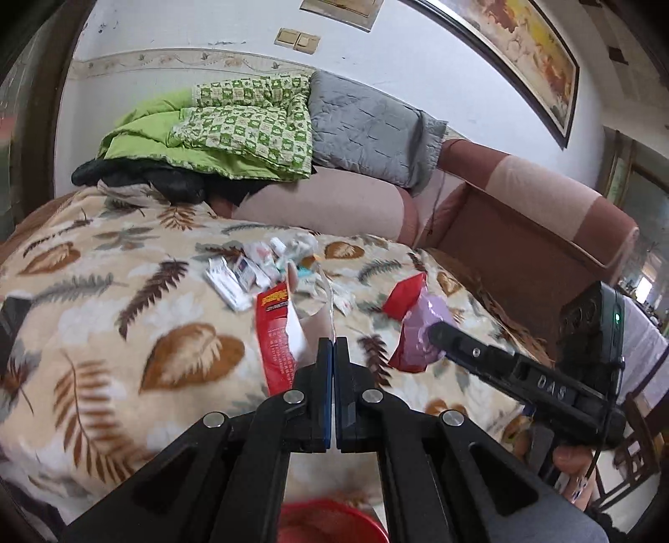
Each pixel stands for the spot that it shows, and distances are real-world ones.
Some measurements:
- point (236, 346) distance from point (264, 202): 54.9 cm
- more distant: point (161, 168) or point (502, 297): point (502, 297)
- point (547, 227) camera range: 59.4 cm
- more distant of point (361, 342) / point (138, 373): point (361, 342)
- closest to lens, point (236, 346) or point (264, 202): point (236, 346)
- point-to-point distance point (361, 342)–point (502, 297): 62.0 cm
- distance from point (161, 168) to point (138, 373): 59.0 cm
